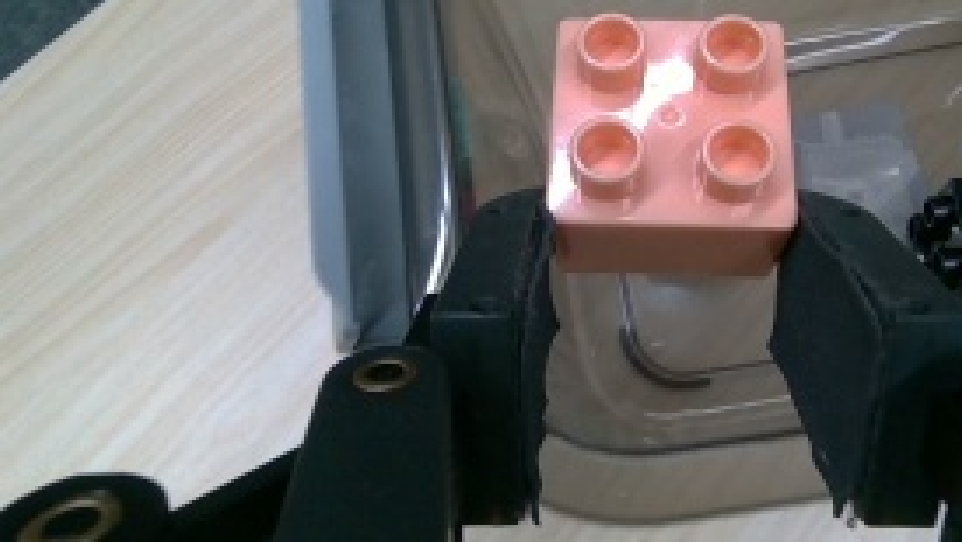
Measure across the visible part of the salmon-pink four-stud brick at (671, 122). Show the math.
Actual size ≈ 3.6 cm
Edges: (671, 22), (671, 271)
Apparent size = 271 − 22 = 249 px
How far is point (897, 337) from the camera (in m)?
0.074
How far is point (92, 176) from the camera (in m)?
0.282
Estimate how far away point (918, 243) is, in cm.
23.8
